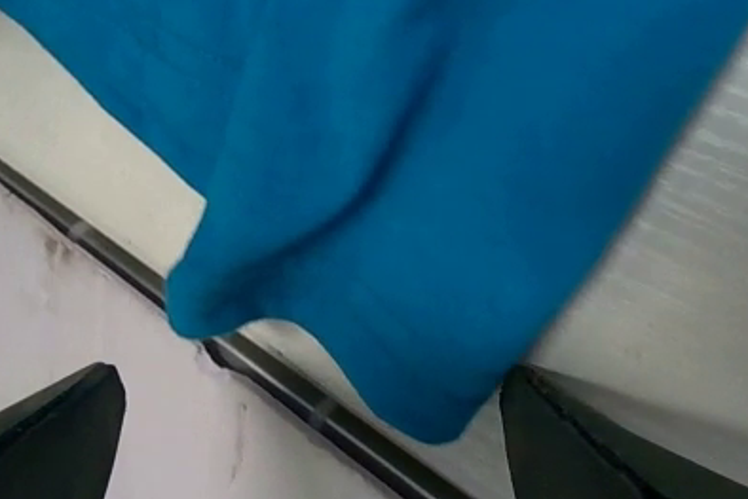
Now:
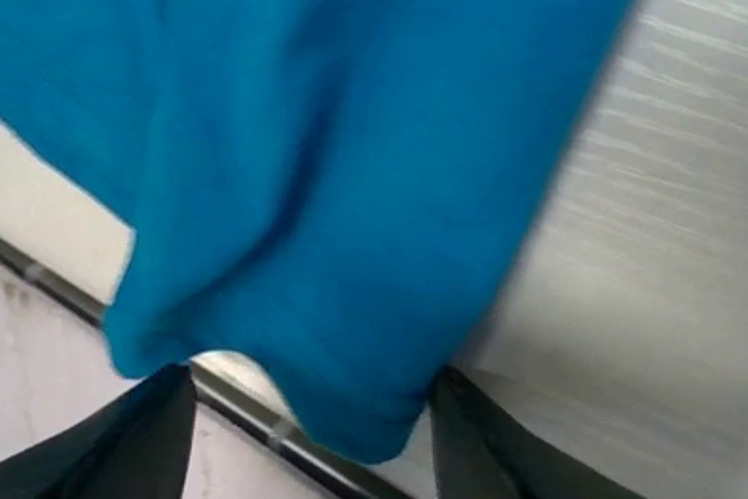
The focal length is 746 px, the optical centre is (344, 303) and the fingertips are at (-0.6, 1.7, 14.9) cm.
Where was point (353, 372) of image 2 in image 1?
[427, 350]
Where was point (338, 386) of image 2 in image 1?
[408, 362]
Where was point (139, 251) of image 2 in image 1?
[210, 213]
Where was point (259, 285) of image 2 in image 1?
[332, 257]
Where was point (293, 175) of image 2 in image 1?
[383, 149]
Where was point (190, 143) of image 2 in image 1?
[280, 107]
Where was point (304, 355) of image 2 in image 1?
[372, 330]
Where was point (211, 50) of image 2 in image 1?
[312, 18]
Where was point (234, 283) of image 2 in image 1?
[306, 253]
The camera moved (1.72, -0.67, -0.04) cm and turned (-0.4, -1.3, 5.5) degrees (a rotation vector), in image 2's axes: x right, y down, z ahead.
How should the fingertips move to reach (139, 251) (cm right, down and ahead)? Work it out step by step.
Match in image 1: (210, 213)
Lens distortion: small
Corrected for the turn = (210, 213) rotated by (0.4, 1.3, -5.5) degrees = (219, 220)
Shift in x = 219 - 139 = 80 px
Pixels from centre = 219 - 344 = -125 px
Depth = (focal length * move right - pixels from centre * move ahead) / shift = (746 * 1.72 - (-125) * (-0.04)) / 80 = (1283.12 - 5) / 80 = 1278.12 / 80 = 16.0 cm
Right of the camera = (x - centre x) * depth / focal length = (139 - 344) * 16.0 / 746 = -4.4 cm
Down from the camera = (y - centre y) * depth / focal length = (251 - 303) * 16.0 / 746 = -1.1 cm
From the fingertips = (right, down, depth) - fingertips = (-4.4, -1.1, 16.0) - (-0.6, 1.7, 14.9) = (-3.8, -2.8, 1.1) cm
Is that point where the fingertips would close? no
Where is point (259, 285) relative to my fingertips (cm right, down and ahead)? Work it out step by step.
Match in image 1: (332, 257)
Lens distortion: small
Corrected for the turn = (332, 257) rotated by (0.4, 1.3, -5.5) degrees = (344, 252)
Shift in x = 344 - 259 = 85 px
Pixels from centre = 344 - 344 = 0 px
Depth = (focal length * move right - pixels from centre * move ahead) / shift = (746 * 1.72 - 0 * (-0.04)) / 85 = (1283.12 - 0) / 85 = 1283.12 / 85 = 15.1 cm
Right of the camera = (x - centre x) * depth / focal length = (259 - 344) * 15.1 / 746 = -1.7 cm
Down from the camera = (y - centre y) * depth / focal length = (285 - 303) * 15.1 / 746 = -0.4 cm
From the fingertips = (right, down, depth) - fingertips = (-1.7, -0.4, 15.1) - (-0.6, 1.7, 14.9) = (-1.1, -2.1, 0.2) cm
Is that point where the fingertips would close? no
